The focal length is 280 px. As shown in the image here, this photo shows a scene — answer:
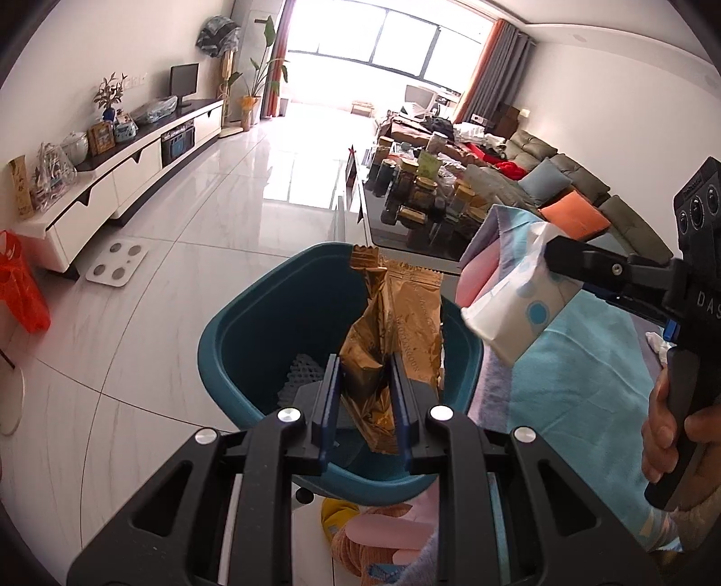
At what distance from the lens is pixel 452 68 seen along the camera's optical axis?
3255mm

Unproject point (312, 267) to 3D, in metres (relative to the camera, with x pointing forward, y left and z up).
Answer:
(0.262, 0.049, 0.023)

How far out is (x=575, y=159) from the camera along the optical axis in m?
1.823

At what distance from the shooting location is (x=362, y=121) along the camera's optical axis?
3.595 meters

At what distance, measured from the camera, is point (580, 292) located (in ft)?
0.811

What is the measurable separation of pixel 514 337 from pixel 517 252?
0.736 ft

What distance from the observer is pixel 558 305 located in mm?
119

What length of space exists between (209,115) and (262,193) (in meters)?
1.039

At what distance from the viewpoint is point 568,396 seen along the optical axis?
0.147 meters

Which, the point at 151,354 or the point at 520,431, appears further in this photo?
the point at 151,354

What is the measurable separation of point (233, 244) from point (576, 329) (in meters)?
1.265

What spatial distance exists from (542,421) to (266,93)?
345.1 cm

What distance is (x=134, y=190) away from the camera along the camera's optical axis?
1.025 meters

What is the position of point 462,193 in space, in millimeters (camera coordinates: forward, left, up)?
(907, -349, 350)

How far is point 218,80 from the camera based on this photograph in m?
1.803

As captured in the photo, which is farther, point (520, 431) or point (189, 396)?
point (189, 396)

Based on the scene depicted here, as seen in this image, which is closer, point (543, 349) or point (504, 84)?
point (543, 349)

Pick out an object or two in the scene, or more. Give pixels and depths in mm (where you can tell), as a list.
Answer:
- orange bag [20,289]
- crumpled gold snack wrapper [394,325]: 122 mm
- white TV cabinet [117,176]
- floor scale [117,268]
- white mesh scrap [302,372]
- teal trash bin [235,343]: 200 mm
